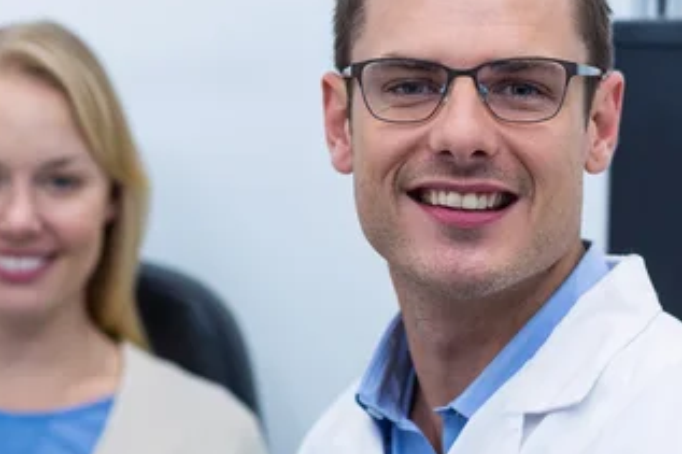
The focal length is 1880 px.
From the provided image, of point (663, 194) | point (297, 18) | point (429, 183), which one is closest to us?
point (429, 183)

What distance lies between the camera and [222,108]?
2.17 m

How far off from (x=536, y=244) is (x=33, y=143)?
2.88 feet

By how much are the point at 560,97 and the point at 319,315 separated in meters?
1.16

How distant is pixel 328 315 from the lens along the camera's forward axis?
2211 mm

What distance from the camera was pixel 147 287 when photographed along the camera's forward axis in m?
2.07

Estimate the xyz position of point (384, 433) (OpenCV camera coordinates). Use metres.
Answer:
(0.03, 0.14, 1.25)

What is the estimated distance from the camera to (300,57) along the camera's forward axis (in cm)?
214

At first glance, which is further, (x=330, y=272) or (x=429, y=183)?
(x=330, y=272)

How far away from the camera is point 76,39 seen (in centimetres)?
189

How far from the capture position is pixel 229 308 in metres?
2.09

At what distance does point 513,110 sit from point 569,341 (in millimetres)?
139

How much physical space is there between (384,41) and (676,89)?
0.64m

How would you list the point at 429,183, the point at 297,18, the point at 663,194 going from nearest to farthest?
the point at 429,183 → the point at 663,194 → the point at 297,18

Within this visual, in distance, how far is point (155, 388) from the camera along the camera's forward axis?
6.24ft

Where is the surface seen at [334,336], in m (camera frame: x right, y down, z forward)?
(-0.01, 0.13, 2.21)

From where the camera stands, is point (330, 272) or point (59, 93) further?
point (330, 272)

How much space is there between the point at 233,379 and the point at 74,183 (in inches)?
11.9

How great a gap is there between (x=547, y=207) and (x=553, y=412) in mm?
117

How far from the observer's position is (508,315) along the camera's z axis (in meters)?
1.14

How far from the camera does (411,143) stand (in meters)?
1.08

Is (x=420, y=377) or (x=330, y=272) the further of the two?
(x=330, y=272)

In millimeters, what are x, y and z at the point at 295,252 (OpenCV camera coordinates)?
(-53, 30, 2198)
